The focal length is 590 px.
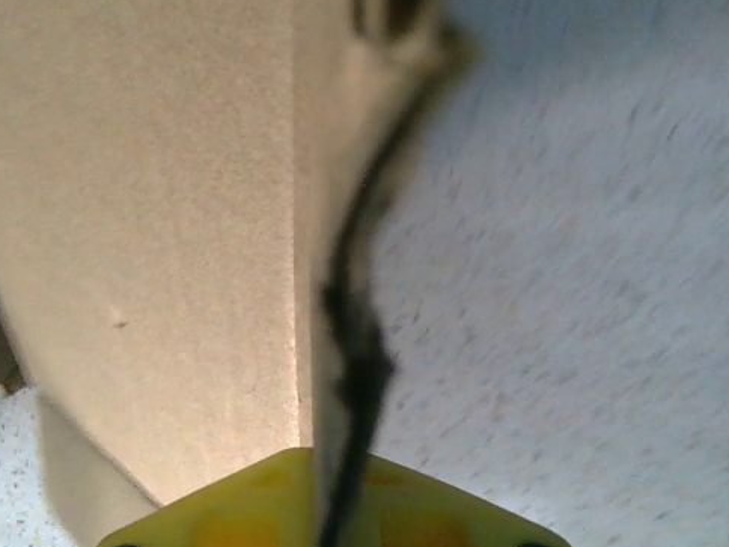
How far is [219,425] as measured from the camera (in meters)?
0.242

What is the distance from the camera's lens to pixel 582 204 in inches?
9.65

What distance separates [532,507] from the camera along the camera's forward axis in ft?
0.858

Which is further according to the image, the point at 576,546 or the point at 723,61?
the point at 576,546

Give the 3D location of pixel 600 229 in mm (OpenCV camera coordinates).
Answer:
(95, -18, 245)

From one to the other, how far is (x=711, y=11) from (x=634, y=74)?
3.4 centimetres

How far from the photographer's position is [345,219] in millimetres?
252

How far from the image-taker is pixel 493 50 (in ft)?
0.797

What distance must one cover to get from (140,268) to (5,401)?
13.2 cm

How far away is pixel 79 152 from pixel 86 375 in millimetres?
99

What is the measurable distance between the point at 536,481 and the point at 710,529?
70mm

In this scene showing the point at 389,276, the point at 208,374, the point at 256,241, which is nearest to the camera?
the point at 256,241

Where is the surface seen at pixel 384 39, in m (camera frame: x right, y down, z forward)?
(0.008, -0.096, 0.240)

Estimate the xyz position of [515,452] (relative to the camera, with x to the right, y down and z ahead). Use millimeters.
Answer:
(65, 77, 260)

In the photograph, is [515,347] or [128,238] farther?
[515,347]

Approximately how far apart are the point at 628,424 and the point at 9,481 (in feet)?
0.994

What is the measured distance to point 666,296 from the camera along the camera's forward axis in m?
0.245

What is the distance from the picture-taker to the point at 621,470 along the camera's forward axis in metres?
0.255

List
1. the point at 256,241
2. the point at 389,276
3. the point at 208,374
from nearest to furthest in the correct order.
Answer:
1. the point at 256,241
2. the point at 208,374
3. the point at 389,276

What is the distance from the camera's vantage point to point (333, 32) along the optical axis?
0.723 feet

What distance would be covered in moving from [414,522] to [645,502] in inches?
8.76

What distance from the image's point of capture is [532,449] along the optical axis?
0.259 m
